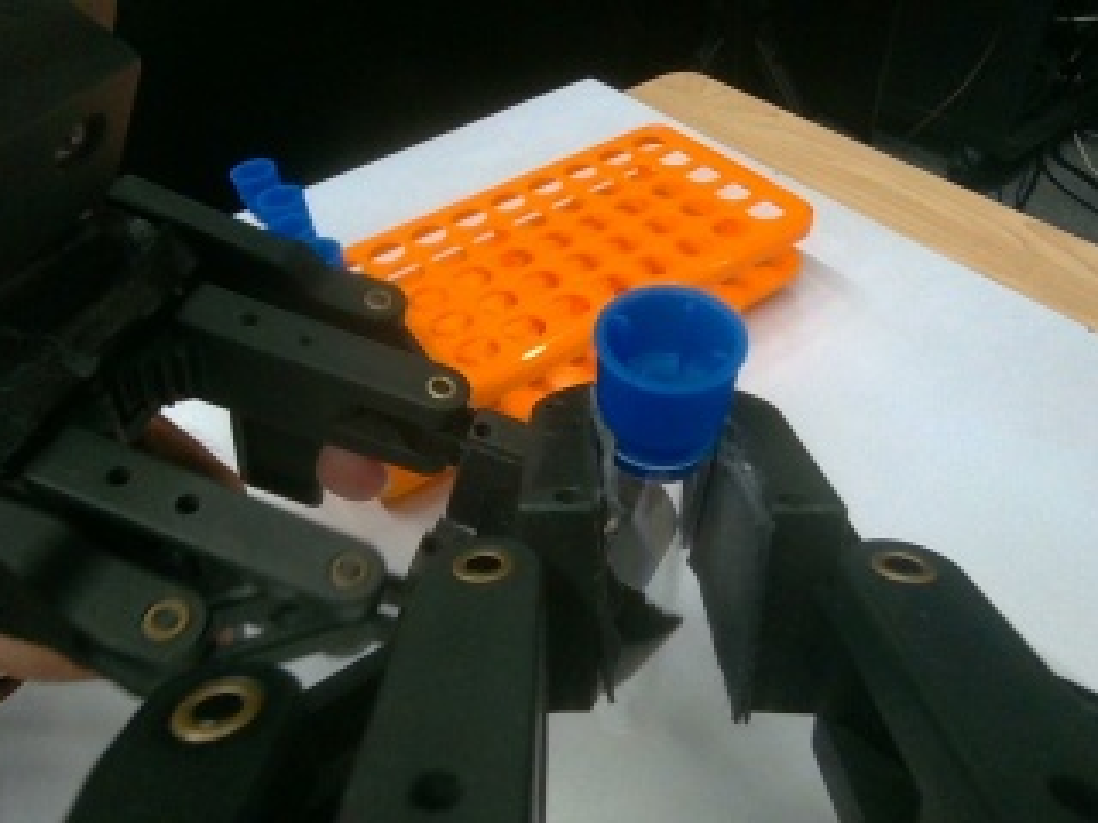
hey, quick one: if someone slid the orange rack near (643, 214) over to the blue cap near (670, 334), would it be getting closer to the camera or farther from it?
Answer: closer
Is the blue cap near (670, 334) less broad than 3 cm?
Answer: yes
